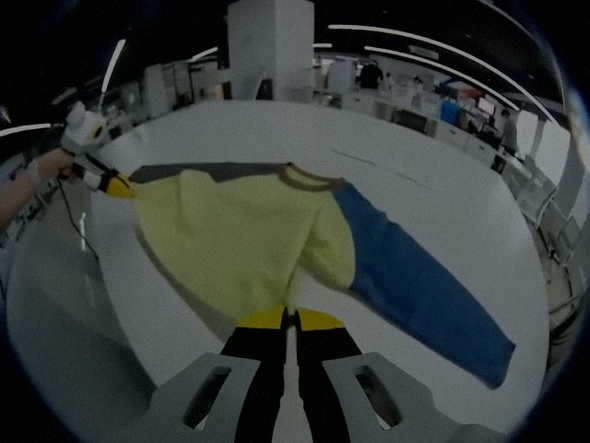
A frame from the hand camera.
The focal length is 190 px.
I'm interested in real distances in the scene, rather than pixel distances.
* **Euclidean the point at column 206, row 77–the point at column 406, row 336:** 661.6 centimeters
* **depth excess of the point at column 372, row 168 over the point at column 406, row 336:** 26.3 centimeters
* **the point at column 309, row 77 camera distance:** 206.5 centimeters
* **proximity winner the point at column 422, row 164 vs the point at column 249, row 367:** the point at column 249, row 367
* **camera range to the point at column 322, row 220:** 28.6 centimeters
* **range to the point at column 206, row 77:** 427.2 centimeters
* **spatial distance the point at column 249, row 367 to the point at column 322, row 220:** 24.5 centimeters
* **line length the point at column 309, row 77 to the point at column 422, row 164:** 235.8 centimeters
